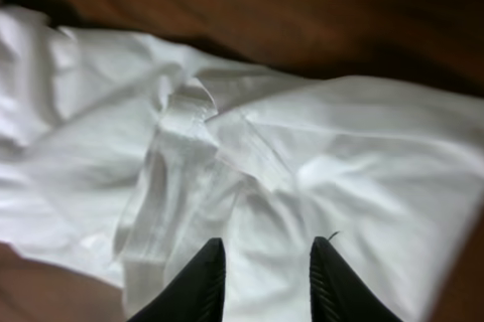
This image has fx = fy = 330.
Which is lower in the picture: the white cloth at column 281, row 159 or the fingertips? the fingertips
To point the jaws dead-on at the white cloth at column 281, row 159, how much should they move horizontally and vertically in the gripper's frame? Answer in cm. right 0.8, down 2.1
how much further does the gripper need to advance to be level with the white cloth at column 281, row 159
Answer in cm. 10.6
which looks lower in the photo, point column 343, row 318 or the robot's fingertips point column 343, row 318
